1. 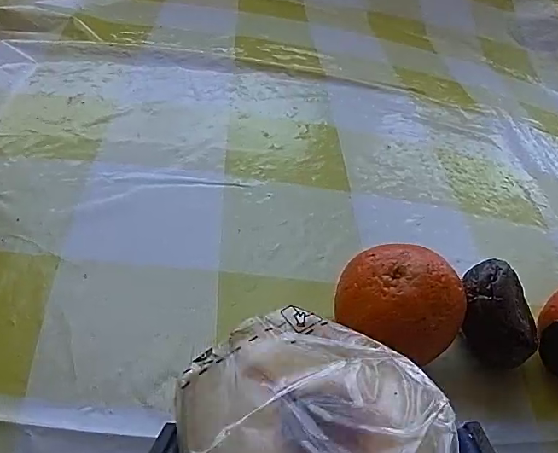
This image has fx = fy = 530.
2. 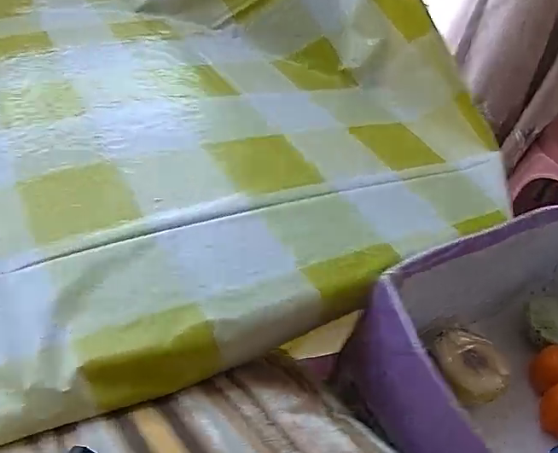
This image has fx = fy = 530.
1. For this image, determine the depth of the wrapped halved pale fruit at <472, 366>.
33.3cm
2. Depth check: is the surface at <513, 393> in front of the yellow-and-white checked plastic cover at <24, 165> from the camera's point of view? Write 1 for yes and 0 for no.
0
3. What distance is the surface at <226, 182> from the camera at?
29.4cm
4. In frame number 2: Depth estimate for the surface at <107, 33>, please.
42.7cm
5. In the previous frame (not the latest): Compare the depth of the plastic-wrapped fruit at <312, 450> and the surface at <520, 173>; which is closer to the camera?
The plastic-wrapped fruit at <312, 450>
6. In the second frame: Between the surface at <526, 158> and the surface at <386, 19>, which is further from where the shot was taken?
The surface at <526, 158>
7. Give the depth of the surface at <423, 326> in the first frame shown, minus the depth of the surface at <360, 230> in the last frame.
-13.9cm
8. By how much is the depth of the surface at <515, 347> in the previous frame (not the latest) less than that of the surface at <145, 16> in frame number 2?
30.9cm
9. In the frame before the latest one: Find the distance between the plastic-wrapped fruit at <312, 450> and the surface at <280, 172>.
15.3cm
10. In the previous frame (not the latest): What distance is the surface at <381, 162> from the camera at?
26.1cm
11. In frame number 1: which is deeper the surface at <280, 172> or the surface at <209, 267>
The surface at <280, 172>
